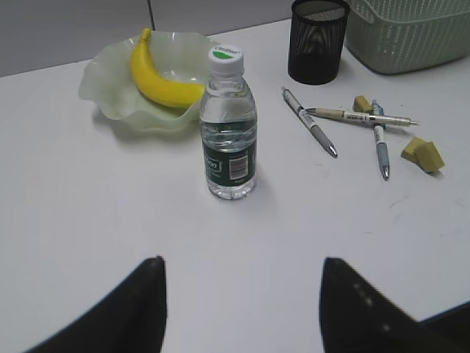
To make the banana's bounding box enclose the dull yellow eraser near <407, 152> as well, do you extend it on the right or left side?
Right.
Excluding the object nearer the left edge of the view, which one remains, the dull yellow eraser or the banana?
The dull yellow eraser.
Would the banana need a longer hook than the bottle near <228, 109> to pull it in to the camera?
Yes.
